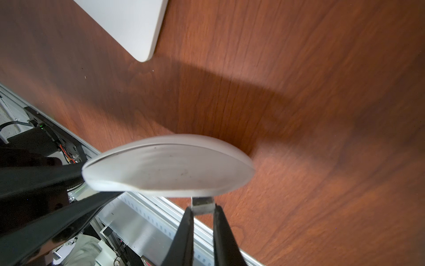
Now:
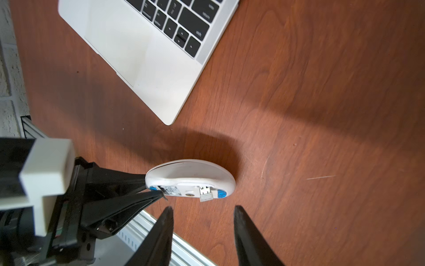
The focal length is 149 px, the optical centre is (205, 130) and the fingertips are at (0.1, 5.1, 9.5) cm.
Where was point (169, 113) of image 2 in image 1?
[141, 38]
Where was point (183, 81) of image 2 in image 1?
out of view
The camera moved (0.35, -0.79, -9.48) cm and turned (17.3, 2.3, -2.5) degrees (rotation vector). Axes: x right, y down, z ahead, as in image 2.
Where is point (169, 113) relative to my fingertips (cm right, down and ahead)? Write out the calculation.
In image 1: (141, 38)
Lens distortion: small
Corrected for the turn = (141, 38) rotated by (-17.3, -2.3, 2.5) degrees = (145, 88)
Parallax in y = 88 - 113 = -25 px
Pixels from centre = 88 - 130 = -42 px
Depth = (focal length * move down - pixels from centre * move ahead) / parallax = (149 * (-0.79) - (-42) * (-9.48)) / (-25) = (-117.71 - 398.16) / (-25) = -515.87 / (-25) = 20.6 cm
Right of the camera: about -5.0 cm
Down from the camera: about -2.2 cm
From the fingertips = (right, down, depth) - fingertips = (-5.0, -2.2, 20.6) - (0.1, 5.1, 9.5) = (-5.1, -7.3, 11.1) cm
Would closing now pinch that exact spot? no
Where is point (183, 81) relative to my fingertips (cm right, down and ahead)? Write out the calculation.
In image 1: out of view, so can't triangulate
Depth: about 19.3 cm
Right of the camera: about -2.8 cm
Down from the camera: about -5.9 cm
From the fingertips = (right, down, depth) - fingertips = (-2.8, -5.9, 19.3) - (0.1, 5.1, 9.5) = (-2.9, -11.0, 9.8) cm
Would closing now pinch that exact spot? no
